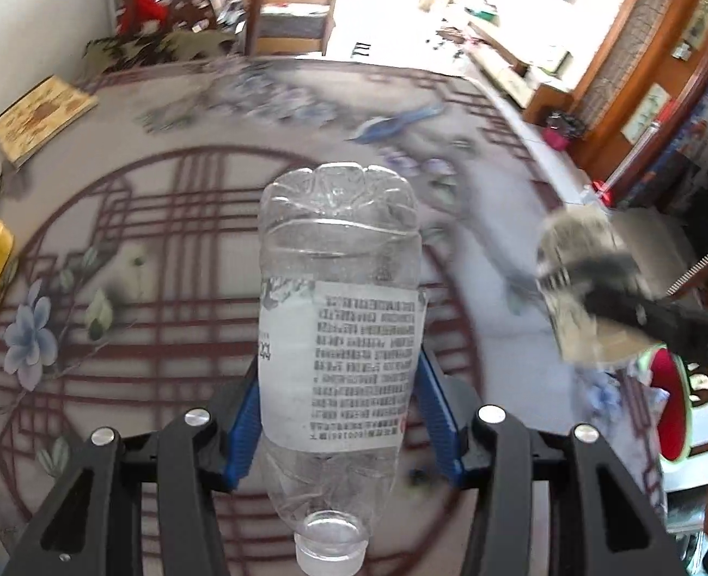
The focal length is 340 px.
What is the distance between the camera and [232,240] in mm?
256

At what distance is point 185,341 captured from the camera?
0.211m

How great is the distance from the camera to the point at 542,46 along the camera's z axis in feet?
6.478

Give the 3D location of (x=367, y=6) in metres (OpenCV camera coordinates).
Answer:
(0.189, -3.257, 2.886)

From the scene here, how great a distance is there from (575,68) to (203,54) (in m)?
2.727

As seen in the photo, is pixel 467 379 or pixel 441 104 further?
pixel 441 104

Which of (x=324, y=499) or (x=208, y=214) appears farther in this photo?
(x=208, y=214)

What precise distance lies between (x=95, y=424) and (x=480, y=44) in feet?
11.196

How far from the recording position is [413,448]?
0.208 m

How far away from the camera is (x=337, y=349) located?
0.087m

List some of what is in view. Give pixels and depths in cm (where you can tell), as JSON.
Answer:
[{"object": "bin", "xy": [672, 405]}, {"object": "clear plastic bottle", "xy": [340, 306]}, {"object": "cup", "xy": [576, 317], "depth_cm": 14.5}, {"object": "tan box", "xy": [42, 115]}, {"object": "patterned tablecloth", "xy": [129, 263], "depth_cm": 22.6}]

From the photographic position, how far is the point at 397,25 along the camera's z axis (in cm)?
266.2

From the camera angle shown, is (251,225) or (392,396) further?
(251,225)

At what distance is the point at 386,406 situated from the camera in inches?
3.71

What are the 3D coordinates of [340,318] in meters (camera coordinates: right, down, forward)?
(-0.004, 0.008, 0.087)

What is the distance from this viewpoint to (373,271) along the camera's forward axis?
90 mm

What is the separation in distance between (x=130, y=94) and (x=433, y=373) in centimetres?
49.8

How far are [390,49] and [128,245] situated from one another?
2.844 m
